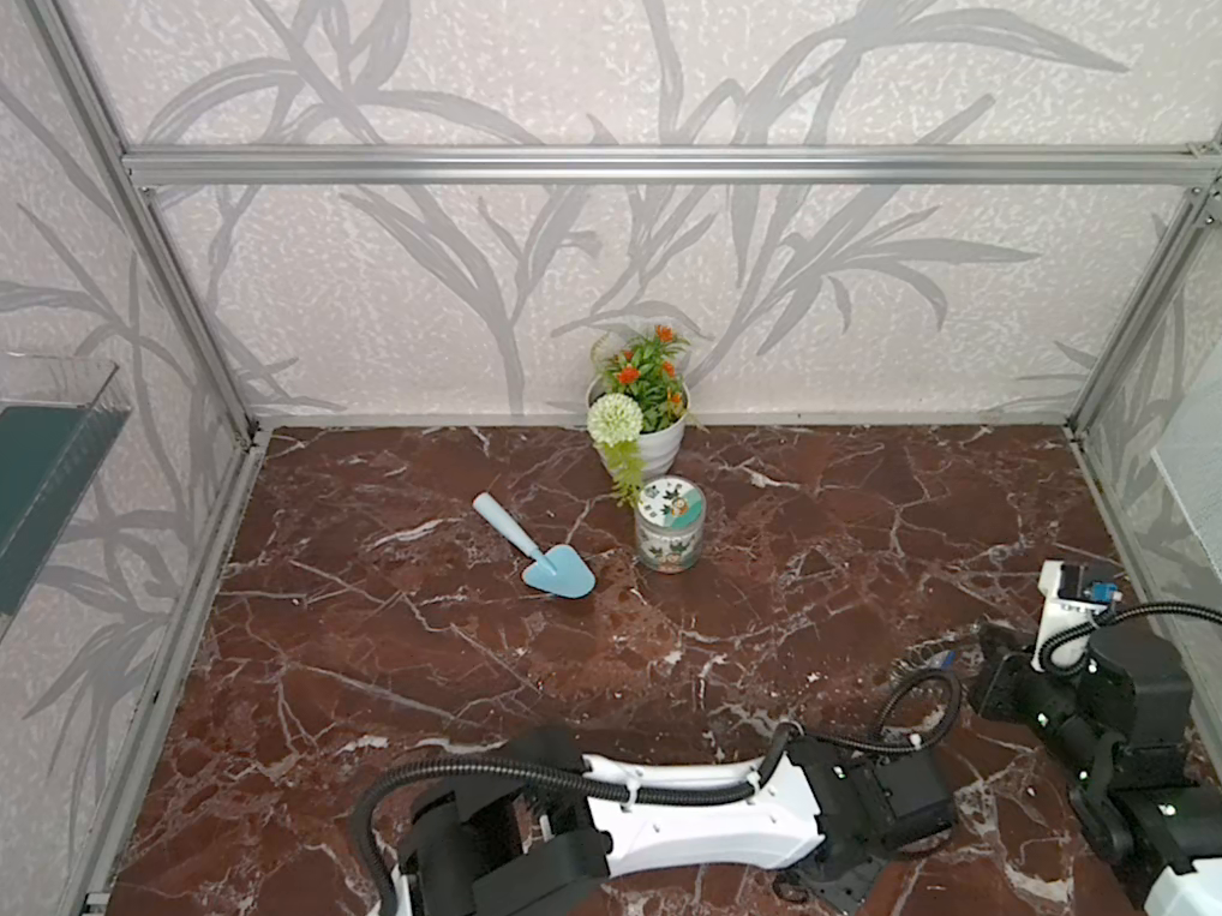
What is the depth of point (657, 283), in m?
1.120
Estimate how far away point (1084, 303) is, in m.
1.145
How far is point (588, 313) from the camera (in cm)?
116.1
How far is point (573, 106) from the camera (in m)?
0.944
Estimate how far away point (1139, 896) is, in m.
0.569
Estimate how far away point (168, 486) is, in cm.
111.1
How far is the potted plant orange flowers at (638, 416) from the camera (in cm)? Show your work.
Edges: (638, 339), (638, 494)
Physical size ≈ 19.0 cm
Size in the image = 494 − 339 = 155 px
Focal length ≈ 880 px
Depth = focal length × physical size ÷ size in the image = 880 × 19.0 ÷ 155 = 107.9 cm
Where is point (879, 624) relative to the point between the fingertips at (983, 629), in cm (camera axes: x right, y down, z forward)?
-3.5, 2.6, 21.8
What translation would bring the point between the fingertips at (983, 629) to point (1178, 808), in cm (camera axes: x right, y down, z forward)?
2.7, 8.0, -24.5
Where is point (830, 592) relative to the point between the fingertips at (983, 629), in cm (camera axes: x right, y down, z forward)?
-8.5, -0.9, 24.8
